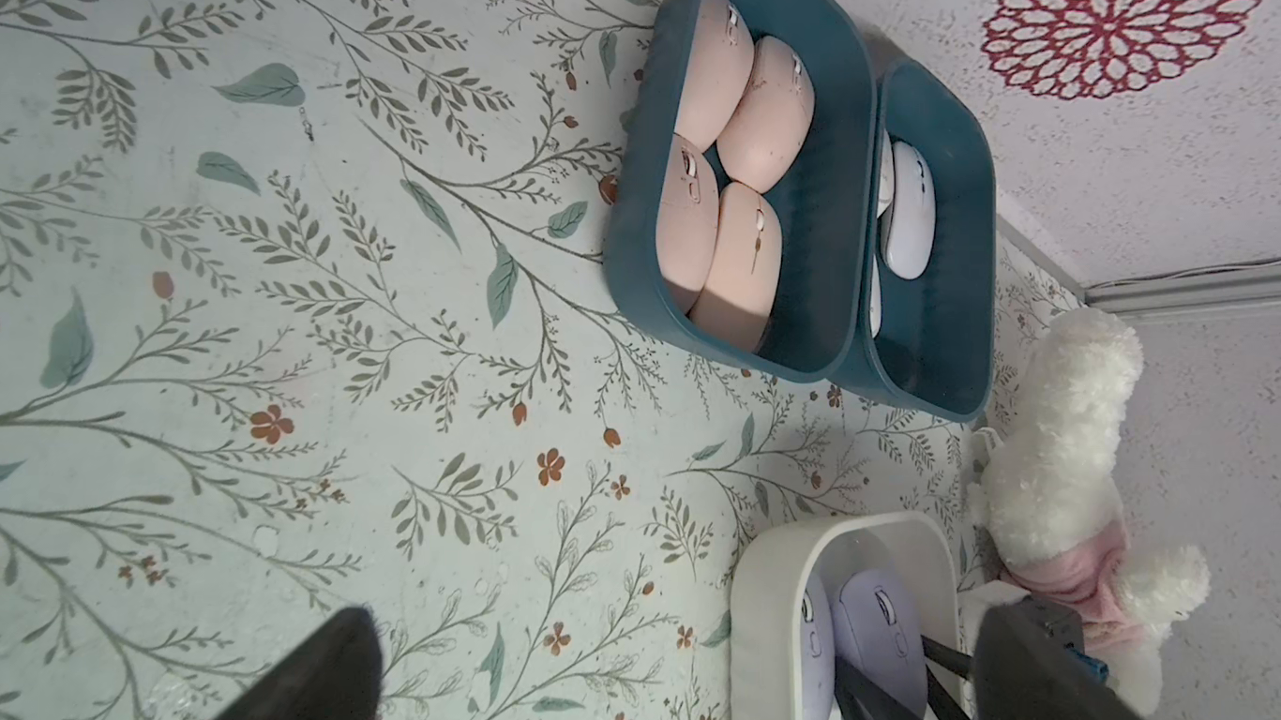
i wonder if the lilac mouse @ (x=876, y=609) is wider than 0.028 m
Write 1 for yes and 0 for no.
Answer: 1
